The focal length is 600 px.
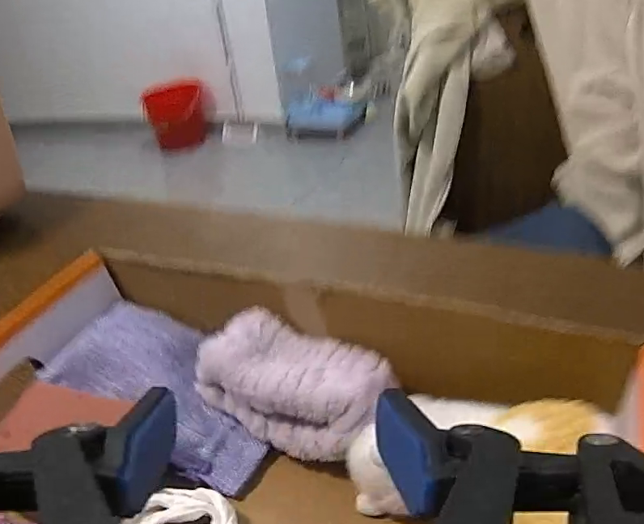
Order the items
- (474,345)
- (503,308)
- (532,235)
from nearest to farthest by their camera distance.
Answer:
1. (474,345)
2. (503,308)
3. (532,235)

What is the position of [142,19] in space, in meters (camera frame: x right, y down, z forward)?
(-0.905, -1.247, 2.819)

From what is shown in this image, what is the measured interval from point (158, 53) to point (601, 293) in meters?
2.912

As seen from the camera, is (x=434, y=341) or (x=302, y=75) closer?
(x=434, y=341)

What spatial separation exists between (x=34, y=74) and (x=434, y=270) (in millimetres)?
3639

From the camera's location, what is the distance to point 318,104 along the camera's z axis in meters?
2.853

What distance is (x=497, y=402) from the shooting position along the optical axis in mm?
294

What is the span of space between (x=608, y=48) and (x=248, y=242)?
620 mm

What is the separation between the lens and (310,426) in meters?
0.284

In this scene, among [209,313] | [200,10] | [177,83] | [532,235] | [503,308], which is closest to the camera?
[209,313]

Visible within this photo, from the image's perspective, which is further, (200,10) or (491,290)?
(200,10)

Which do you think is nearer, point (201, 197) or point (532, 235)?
point (532, 235)

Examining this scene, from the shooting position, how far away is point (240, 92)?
2.842m

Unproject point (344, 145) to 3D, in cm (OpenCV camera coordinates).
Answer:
(10.4, -52.7, 269.9)

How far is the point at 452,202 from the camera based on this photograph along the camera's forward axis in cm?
97.5

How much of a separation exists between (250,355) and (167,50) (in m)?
2.881

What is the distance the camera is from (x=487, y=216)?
3.160 feet

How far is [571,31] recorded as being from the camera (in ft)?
2.572

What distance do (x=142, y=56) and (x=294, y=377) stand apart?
3.024 metres

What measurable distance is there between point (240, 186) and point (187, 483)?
2.206m

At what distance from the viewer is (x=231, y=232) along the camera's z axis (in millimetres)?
524

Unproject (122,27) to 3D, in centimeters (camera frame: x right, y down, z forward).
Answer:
(-103.9, -124.0, 288.8)

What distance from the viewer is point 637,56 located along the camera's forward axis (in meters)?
0.740
